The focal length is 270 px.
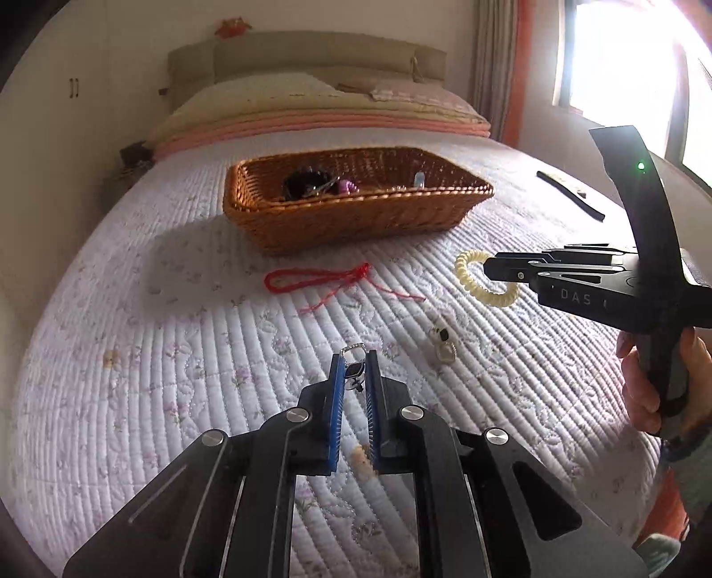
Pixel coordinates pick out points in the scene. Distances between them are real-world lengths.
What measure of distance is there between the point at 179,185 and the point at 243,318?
44.7 centimetres

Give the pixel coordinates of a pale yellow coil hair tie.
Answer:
[480, 280]

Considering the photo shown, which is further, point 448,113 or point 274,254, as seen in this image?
point 448,113

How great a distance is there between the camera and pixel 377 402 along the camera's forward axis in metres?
0.082

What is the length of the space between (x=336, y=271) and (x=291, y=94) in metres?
1.066

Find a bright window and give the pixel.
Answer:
[622, 58]

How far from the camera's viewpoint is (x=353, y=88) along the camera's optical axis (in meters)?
1.098

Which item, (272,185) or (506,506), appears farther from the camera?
(272,185)

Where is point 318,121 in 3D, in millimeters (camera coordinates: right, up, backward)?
(-157, 726, -980)

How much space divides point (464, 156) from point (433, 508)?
34.00 inches

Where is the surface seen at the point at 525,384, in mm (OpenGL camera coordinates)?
(119, -63, -159)

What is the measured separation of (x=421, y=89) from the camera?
3.694 ft

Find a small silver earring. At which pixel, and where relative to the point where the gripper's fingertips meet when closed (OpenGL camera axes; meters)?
(353, 369), offset (-0.001, -0.006, -0.017)

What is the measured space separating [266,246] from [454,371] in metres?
0.191

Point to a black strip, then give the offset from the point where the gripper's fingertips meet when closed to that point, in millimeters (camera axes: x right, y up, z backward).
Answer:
[573, 198], offset (598, 299, -413)

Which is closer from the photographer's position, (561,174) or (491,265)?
(491,265)

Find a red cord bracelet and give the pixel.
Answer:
[320, 280]

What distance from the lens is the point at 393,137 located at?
0.856m

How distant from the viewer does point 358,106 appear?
3.298ft

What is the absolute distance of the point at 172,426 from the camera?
0.125 meters

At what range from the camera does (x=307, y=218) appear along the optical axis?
221 millimetres

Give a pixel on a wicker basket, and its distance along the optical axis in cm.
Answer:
(356, 218), 24.4 cm

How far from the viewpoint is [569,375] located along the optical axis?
161mm
